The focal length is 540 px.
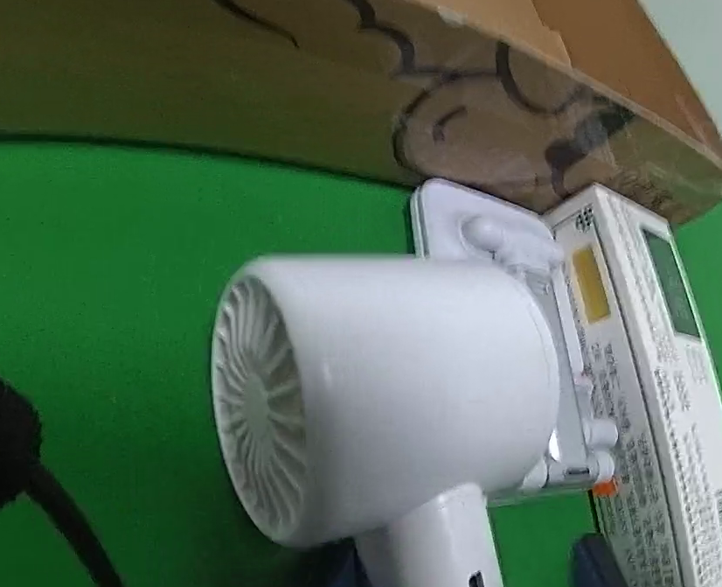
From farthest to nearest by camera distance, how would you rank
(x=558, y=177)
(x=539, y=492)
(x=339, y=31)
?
(x=558, y=177) > (x=539, y=492) > (x=339, y=31)

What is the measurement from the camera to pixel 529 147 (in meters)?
0.17

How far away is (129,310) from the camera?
12.2 cm

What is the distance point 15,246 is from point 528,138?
0.490ft

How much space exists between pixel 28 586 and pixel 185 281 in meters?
0.08

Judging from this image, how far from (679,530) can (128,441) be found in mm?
173

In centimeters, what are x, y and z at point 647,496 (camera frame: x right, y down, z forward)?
(10.0, 6.9, 16.0)

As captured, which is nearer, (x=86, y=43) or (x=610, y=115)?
(x=86, y=43)

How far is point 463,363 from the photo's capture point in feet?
0.32

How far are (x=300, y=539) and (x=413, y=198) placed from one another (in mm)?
121

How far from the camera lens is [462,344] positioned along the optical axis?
0.10m

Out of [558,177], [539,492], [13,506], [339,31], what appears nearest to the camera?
[13,506]

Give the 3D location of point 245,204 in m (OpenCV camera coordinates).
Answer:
(-0.033, -0.026, 0.151)

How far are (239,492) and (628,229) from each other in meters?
0.17

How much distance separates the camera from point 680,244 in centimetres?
31.7

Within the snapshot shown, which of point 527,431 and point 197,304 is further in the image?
point 197,304

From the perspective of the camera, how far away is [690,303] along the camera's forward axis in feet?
0.65

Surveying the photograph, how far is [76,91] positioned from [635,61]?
319 mm

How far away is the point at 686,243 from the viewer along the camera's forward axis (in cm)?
32.5

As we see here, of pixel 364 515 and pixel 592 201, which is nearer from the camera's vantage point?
pixel 364 515

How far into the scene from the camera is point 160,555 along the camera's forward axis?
101 millimetres

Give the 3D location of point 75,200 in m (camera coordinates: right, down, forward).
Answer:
(-0.075, -0.027, 0.126)

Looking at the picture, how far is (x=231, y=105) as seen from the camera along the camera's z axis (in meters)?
0.13
